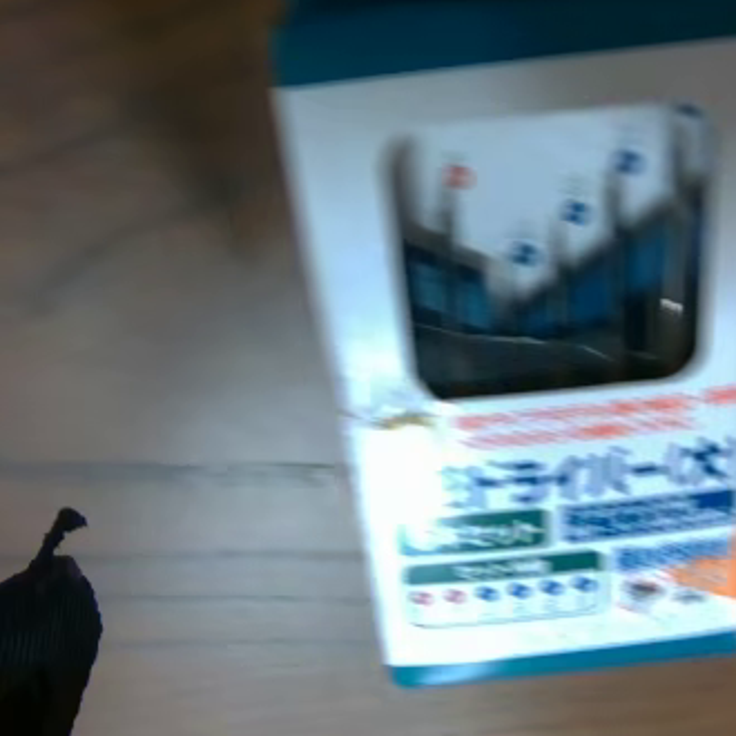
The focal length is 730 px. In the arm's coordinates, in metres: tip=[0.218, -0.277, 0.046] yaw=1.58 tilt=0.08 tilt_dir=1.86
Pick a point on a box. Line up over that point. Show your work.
Box: at (558, 473)
Where the gripper would land: (419, 468)
Offset right in the picture ~ 0.025 m
Offset up in the picture ~ -0.001 m
Picture right, in the arm's axes = (cos(yaw), sin(yaw)) = (cos(1.58), sin(1.58)) = (-0.009, 1.000)
Picture up, in the arm's axes = (-sin(yaw), cos(yaw)) = (-1.000, -0.009)
Move = offset right * picture right + offset up * picture up = 0.025 * (-0.009, 1.000) + (-0.001) * (-1.000, -0.009) = (0.001, 0.025) m
Target = tip + move = (0.218, -0.277) + (0.001, 0.025) = (0.219, -0.252) m
Distance to move = sqrt(0.001**2 + 0.025**2) = 0.025 m
Lined up before the move (within 0.02 m)? 0.025 >= 0.02, so no
